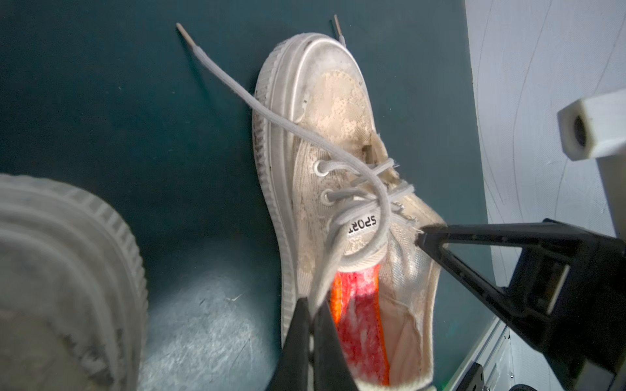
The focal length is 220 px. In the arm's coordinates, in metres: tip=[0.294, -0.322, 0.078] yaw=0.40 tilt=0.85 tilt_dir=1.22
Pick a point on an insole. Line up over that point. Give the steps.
Insole: at (362, 325)
Where the gripper would land: (252, 281)
Offset right in the image ≈ 0.066 m
Offset up in the image ≈ -0.030 m
Image right, in the arm's axes = (cos(yaw), sin(yaw)) = (cos(0.40), sin(0.40)) = (0.921, 0.389)
Image up, in the arm's axes = (-sin(yaw), cos(yaw)) = (-0.389, 0.921)
Move = offset right · image right + offset up · image up = 0.066 · (0.921, 0.389) + (-0.030) · (-0.389, 0.921) = (0.072, -0.002) m
Target = tip + move = (0.294, -0.322) + (0.072, -0.002) = (0.366, -0.324) m
Distance to move = √(0.072² + (-0.002)²) = 0.072 m
Already lined up (within 0.02 m)? 0.072 ≥ 0.02, so no
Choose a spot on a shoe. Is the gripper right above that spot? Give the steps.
Shoe: at (335, 101)
Where the gripper would land: (252, 281)
Offset right in the image ≈ 0.047 m
Offset up in the image ≈ 0.120 m
Image right, in the arm's axes = (cos(yaw), sin(yaw)) = (cos(0.40), sin(0.40)) = (0.921, 0.389)
Image up, in the arm's axes = (-sin(yaw), cos(yaw)) = (-0.389, 0.921)
Move = offset right · image right + offset up · image up = 0.047 · (0.921, 0.389) + 0.120 · (-0.389, 0.921) = (-0.003, 0.129) m
Target = tip + move = (0.294, -0.322) + (-0.003, 0.129) = (0.291, -0.193) m
Distance to move = √((-0.003)² + 0.129²) = 0.129 m
Lined up (within 0.02 m)? 0.129 ≥ 0.02, so no
